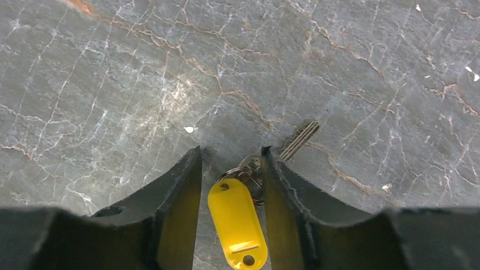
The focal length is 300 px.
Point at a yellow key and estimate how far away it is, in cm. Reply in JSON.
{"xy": [234, 217], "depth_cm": 14.7}
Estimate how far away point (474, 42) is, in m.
0.16
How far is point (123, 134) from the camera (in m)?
0.16
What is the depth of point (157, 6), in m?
0.16
